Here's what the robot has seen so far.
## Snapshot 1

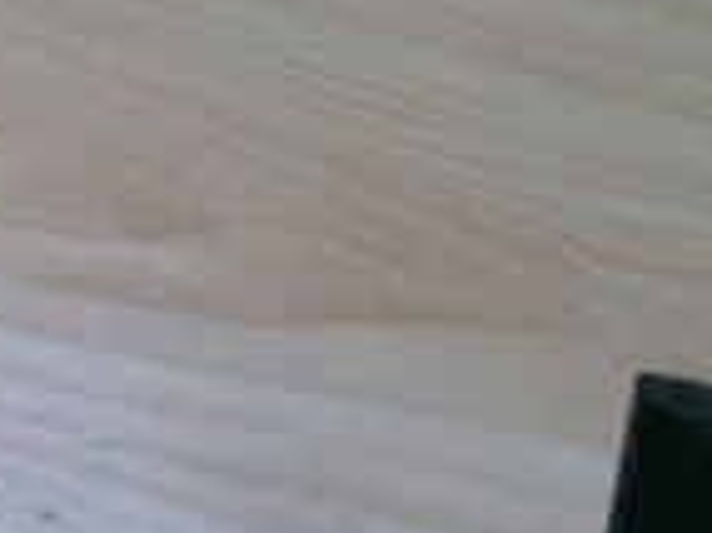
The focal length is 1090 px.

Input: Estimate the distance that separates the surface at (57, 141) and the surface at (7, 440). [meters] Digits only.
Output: 0.068
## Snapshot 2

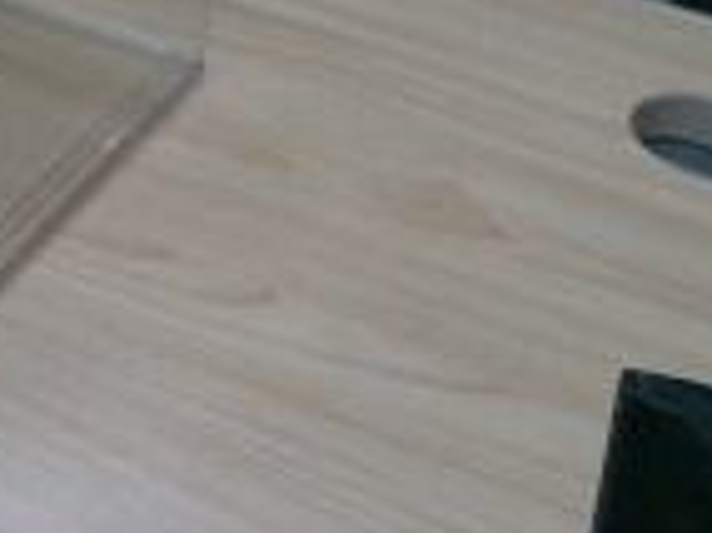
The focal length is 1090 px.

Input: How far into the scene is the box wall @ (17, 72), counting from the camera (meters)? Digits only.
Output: 0.253
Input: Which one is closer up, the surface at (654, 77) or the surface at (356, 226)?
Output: surface at (356, 226)
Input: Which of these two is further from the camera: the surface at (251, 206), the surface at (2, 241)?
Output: surface at (251, 206)
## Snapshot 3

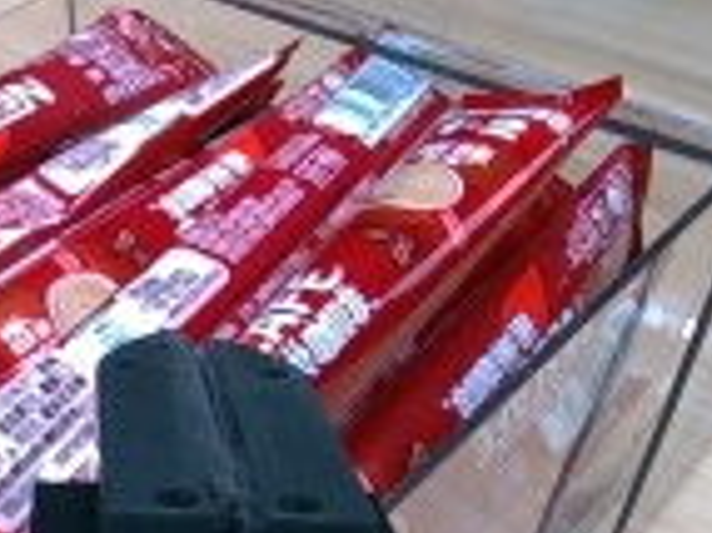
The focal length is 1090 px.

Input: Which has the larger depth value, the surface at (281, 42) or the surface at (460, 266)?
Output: surface at (281, 42)
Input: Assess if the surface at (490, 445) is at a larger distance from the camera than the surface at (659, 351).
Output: No.
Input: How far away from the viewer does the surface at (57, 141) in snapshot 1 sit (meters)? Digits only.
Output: 0.206
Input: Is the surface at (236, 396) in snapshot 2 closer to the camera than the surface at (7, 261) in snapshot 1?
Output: No.
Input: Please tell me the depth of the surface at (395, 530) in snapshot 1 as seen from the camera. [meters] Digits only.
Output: 0.165
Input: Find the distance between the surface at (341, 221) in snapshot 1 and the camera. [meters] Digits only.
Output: 0.206
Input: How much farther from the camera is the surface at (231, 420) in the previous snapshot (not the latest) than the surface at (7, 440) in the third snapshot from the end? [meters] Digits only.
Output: 0.103
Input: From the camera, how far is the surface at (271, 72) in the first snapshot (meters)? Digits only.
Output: 0.231
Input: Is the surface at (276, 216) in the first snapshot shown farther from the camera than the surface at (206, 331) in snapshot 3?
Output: Yes.
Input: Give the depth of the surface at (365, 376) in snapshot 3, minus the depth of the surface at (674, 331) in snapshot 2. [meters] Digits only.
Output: -0.170
